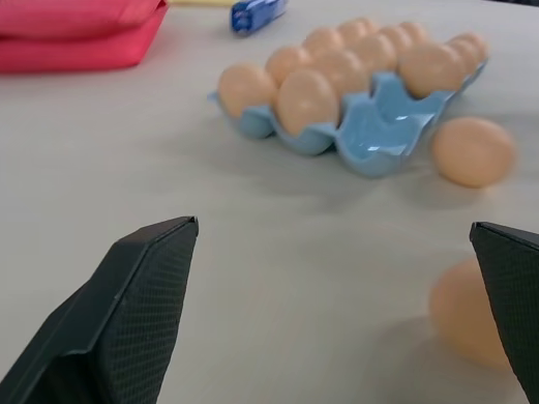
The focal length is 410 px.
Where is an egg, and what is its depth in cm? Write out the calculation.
Location: (245, 86)
Edge pixels: (219, 98), (271, 76)
Size in pixels = sqrt((271 - 219)^2 + (98 - 76)^2) = 56 px
Real size ≈ 3.7 cm
Depth = focal length * real size / size in pixels = 410 * 3.7 / 56 = 27.1 cm
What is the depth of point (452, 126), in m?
0.24
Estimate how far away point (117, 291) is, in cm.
6.4
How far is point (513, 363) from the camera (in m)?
0.08
